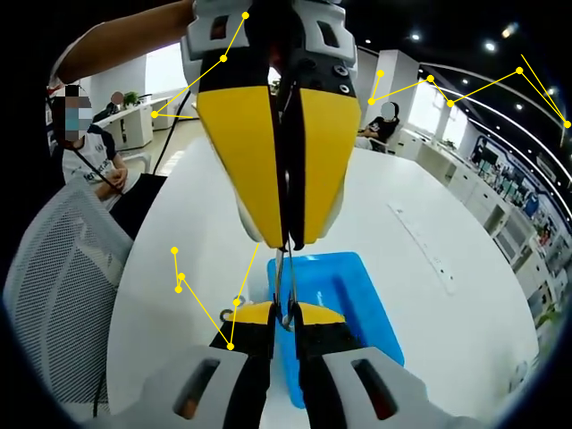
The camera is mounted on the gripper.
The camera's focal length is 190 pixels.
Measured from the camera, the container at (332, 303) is 234 millimeters away.
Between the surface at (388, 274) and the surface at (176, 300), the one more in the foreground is the surface at (176, 300).
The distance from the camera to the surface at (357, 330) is 202 millimeters.
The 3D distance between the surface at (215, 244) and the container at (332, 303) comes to 197 millimeters.
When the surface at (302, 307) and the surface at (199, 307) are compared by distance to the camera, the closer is the surface at (302, 307).
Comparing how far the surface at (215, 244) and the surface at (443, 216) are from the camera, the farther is the surface at (443, 216).
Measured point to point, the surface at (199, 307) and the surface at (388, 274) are 296 millimeters apart.
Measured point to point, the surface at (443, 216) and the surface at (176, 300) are 742 millimeters apart.
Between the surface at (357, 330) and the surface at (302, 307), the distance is 166 millimeters.
